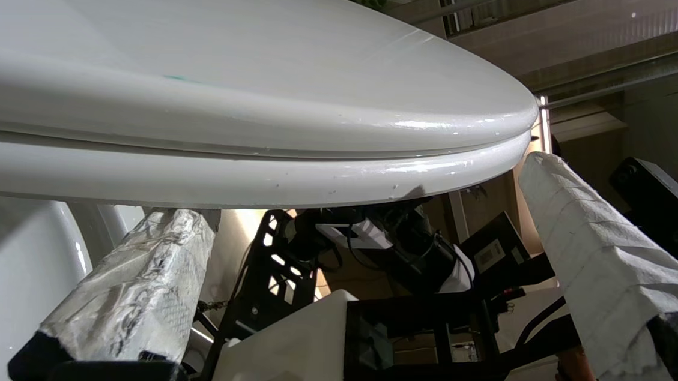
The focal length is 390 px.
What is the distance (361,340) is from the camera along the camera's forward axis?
381 millimetres

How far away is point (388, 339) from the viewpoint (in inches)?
16.08

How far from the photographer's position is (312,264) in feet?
2.469

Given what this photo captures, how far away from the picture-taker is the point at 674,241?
237 mm

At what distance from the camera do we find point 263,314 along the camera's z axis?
0.635 m

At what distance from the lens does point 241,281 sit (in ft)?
2.090

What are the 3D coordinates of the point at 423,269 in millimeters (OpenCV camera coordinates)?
(157, 147, 731)

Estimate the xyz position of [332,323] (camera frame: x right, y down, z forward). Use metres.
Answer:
(-0.007, 0.140, 0.411)

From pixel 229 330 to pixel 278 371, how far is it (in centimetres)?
14.5

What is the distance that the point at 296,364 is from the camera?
1.410 feet

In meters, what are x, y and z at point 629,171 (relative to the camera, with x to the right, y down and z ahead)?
(0.204, -0.013, 0.273)

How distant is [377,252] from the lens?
0.719 metres

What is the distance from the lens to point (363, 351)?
0.373 meters
